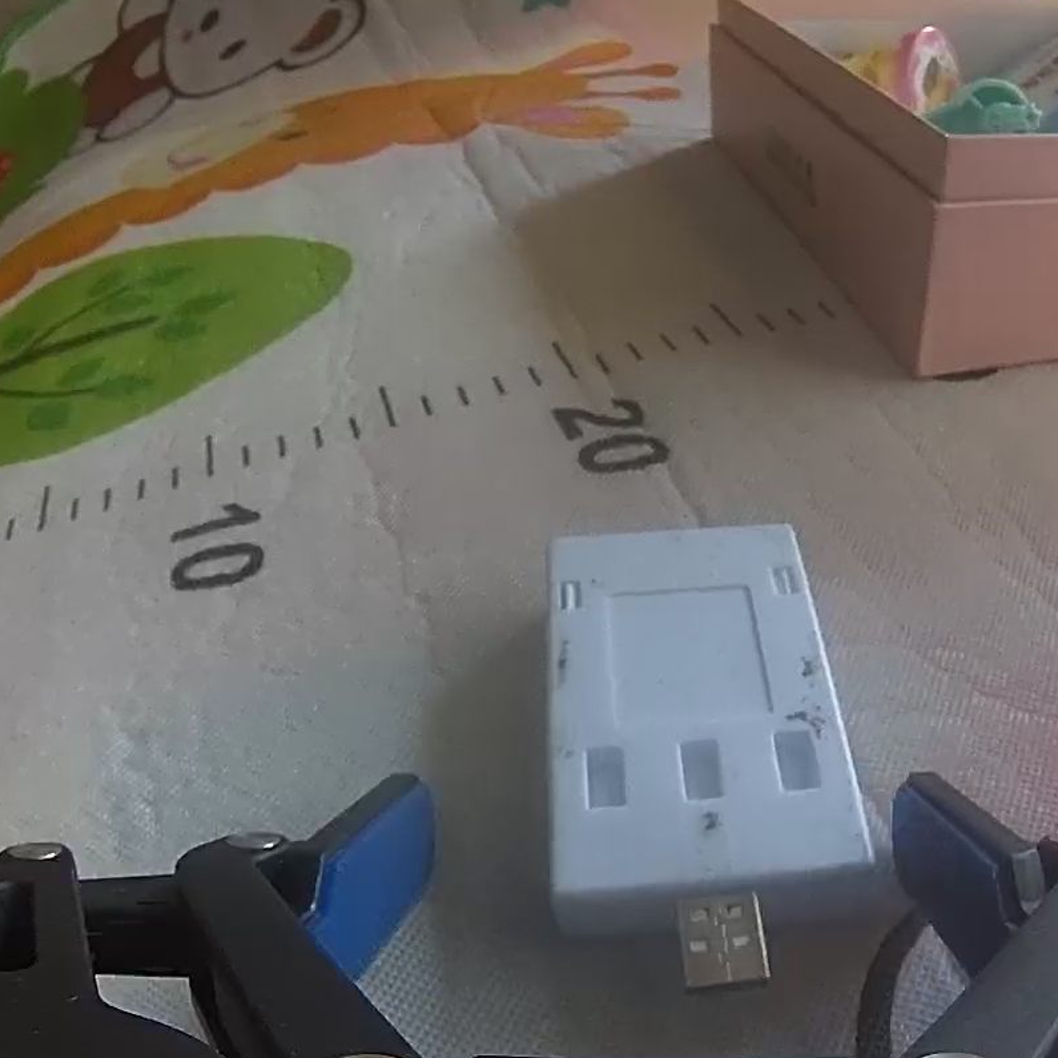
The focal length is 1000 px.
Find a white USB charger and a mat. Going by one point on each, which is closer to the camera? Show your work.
White USB charger: pixel (698, 723), depth ≈ 14.9 cm
Mat: pixel (258, 417), depth ≈ 26.1 cm
Depths: 14.9 < 26.1
Closer: white USB charger
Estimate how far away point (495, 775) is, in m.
0.17
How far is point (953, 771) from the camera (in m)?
0.17
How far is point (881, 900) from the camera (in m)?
0.14
